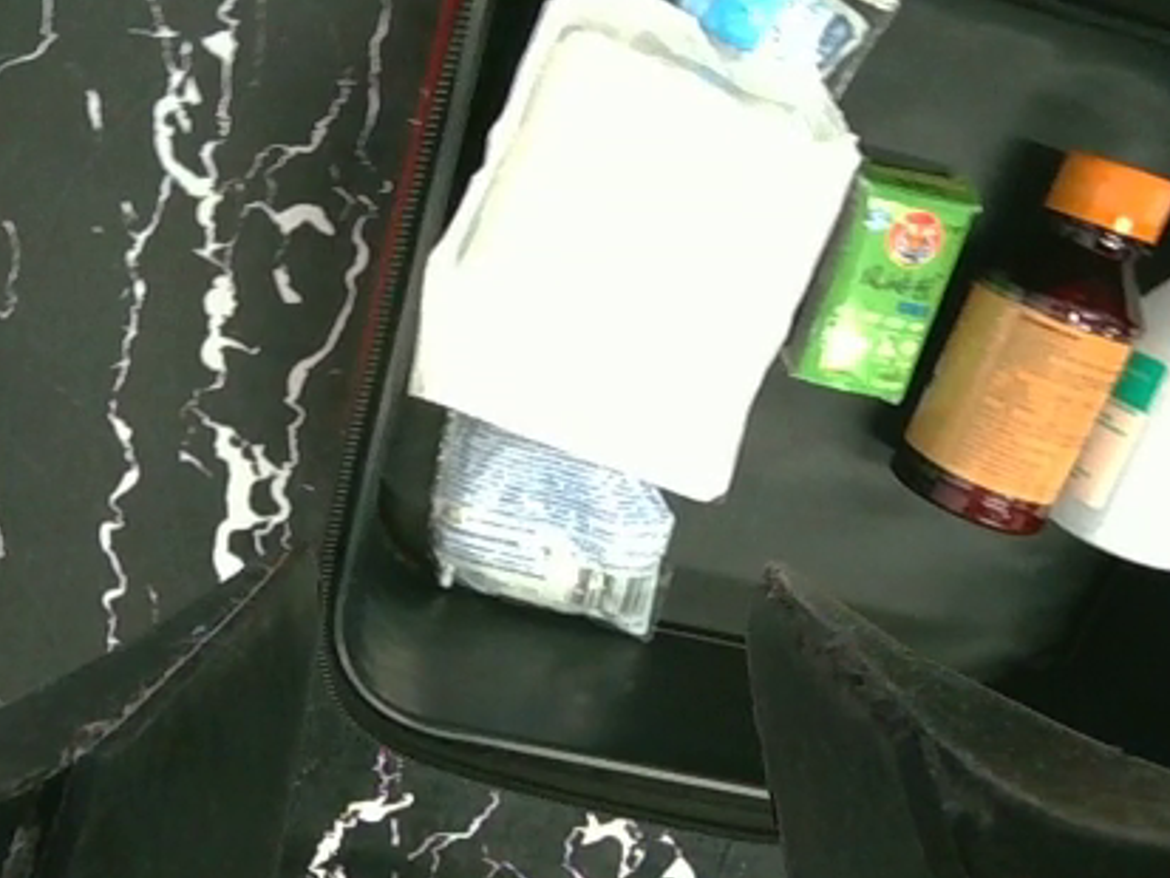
(1) Determine whether the small green box is narrower than 2 in. Answer yes or no.
Solution: yes
(2) Please tell me how long the small green box is. [inches]
Solution: 2.4
